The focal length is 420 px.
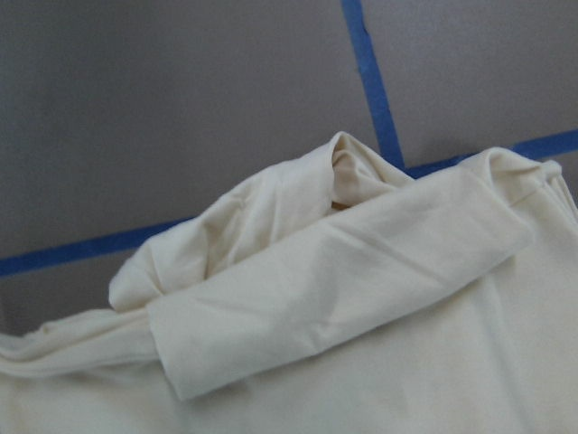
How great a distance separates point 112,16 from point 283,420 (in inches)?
9.03

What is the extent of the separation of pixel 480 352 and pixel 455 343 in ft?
0.040

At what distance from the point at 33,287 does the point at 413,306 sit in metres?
0.195

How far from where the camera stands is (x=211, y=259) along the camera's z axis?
7.88 inches

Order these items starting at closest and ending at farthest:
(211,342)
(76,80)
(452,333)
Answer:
1. (211,342)
2. (452,333)
3. (76,80)

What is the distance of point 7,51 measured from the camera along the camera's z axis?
0.771 ft

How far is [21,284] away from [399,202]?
200 mm

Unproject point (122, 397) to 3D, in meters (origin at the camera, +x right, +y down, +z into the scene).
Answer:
(-0.080, 0.087, 0.200)

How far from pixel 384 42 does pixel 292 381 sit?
0.567ft

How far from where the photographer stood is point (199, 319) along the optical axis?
18.2 centimetres

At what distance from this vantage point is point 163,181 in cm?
21.8

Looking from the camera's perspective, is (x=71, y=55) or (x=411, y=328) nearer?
(x=411, y=328)

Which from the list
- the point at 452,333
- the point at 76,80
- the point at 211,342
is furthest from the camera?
the point at 76,80

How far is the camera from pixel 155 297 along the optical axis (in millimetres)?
192

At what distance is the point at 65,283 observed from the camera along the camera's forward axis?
219 mm

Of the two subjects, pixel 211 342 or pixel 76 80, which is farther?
pixel 76 80

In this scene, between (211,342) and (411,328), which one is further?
(411,328)

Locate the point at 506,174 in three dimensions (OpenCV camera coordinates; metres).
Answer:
(0.098, -0.019, 0.190)

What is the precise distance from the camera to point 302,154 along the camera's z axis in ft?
0.690

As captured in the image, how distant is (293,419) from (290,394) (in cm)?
1.2

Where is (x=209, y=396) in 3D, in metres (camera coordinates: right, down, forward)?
(-0.038, 0.086, 0.198)

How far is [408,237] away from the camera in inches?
7.49

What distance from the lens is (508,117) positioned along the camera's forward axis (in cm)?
20.1
